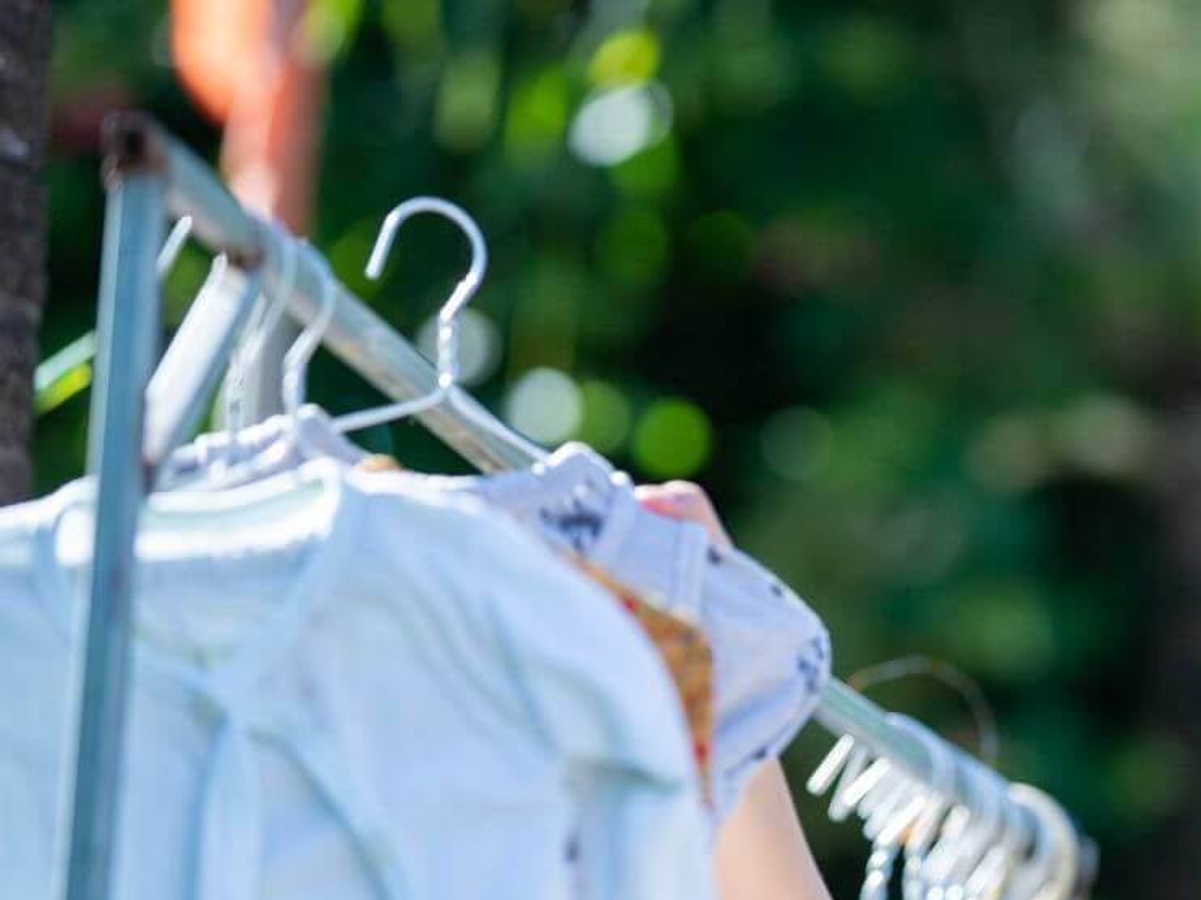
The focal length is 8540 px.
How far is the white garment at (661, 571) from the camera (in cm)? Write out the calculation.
Endpoints: (561, 445), (791, 742)
True size ≈ 14.2 cm
Apparent size = √((791 - 561)² + (742 - 445)²) = 376 px
Distance from the camera = focal length · true size / apparent size = 8540 · 14.2 / 376 = 322.5 cm
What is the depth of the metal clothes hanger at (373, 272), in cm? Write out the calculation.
Endpoints: (433, 195), (387, 424)
True size ≈ 9.0 cm
Apparent size = √((433 - 387)² + (424 - 195)²) = 234 px
Distance from the camera = focal length · true size / apparent size = 8540 · 9.0 / 234 = 328.5 cm
